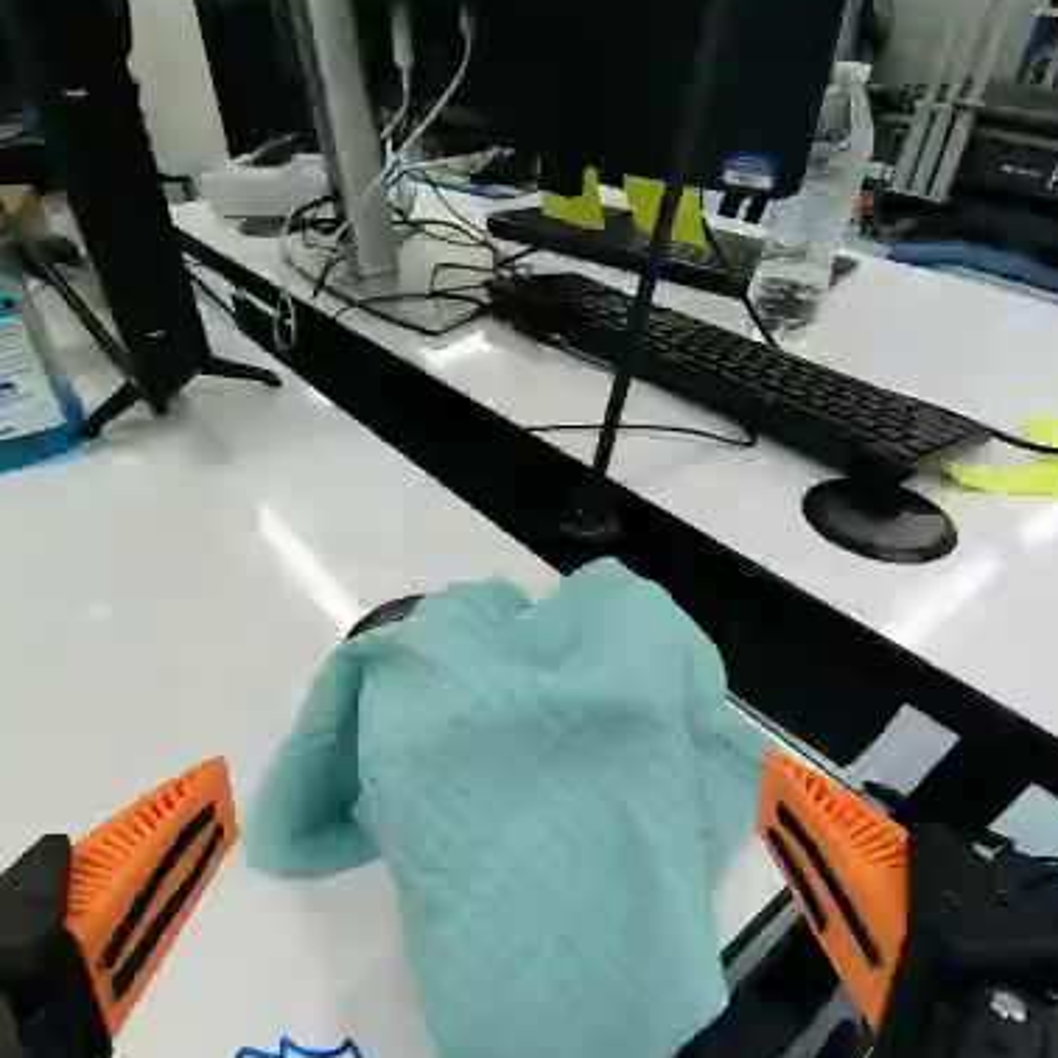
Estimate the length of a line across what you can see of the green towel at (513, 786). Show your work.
Physical span ≈ 16.0 cm
Endpoints: (373, 632), (717, 1012)
Span in pixels = √((717 − 373)² + (1012 − 632)²) = 513 px
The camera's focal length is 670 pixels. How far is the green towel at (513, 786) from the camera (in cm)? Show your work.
Distance from the camera = focal length × physical span / span in pixels = 670 × 16.0 / 513 = 20.9 cm
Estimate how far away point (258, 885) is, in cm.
25.5
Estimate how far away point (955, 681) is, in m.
0.325
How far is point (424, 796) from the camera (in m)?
0.199
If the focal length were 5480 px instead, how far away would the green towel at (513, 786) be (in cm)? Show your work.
Distance from the camera = focal length × physical span / span in pixels = 5480 × 16.0 / 513 = 170.9 cm
